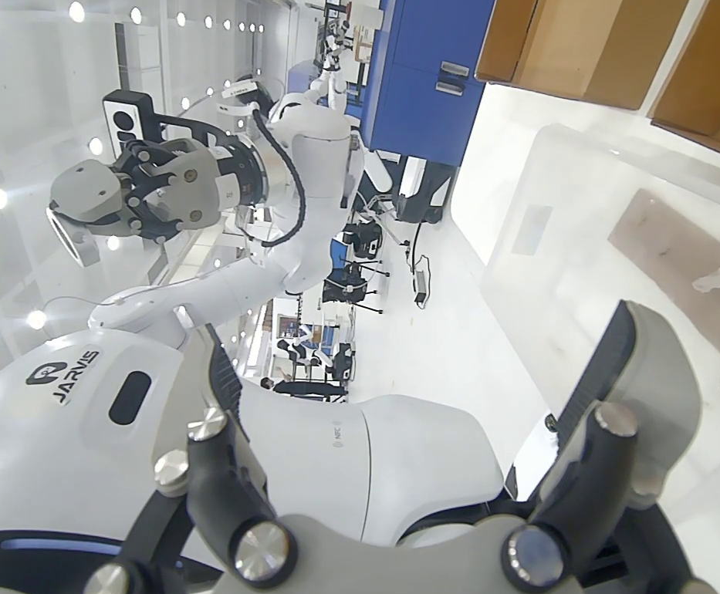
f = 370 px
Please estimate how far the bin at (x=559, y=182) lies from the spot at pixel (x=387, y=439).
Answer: In the real scene, the bin at (x=559, y=182) and the spot at pixel (x=387, y=439) are separated by 369 millimetres, point to point.
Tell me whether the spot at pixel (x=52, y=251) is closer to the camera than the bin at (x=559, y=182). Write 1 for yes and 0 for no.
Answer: 0
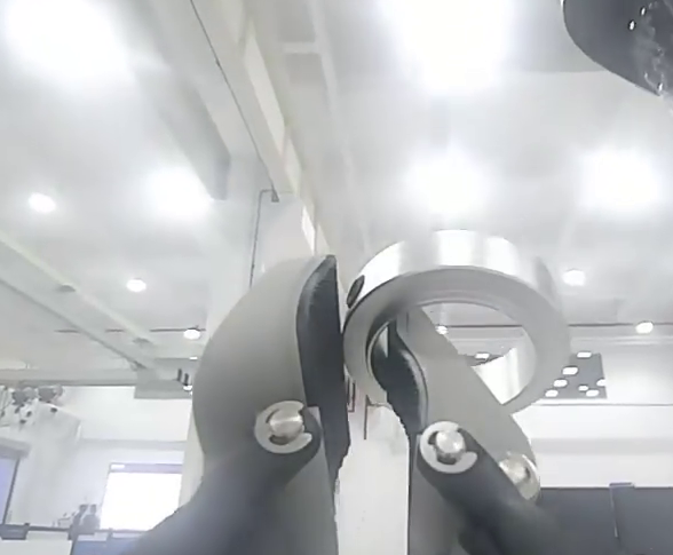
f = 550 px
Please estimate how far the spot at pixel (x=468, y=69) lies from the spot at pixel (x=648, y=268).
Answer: In the real scene, the spot at pixel (x=468, y=69) and the spot at pixel (x=648, y=268) are separated by 3602 millimetres, point to point.
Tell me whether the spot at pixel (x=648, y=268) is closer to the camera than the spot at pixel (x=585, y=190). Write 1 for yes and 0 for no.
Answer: 0
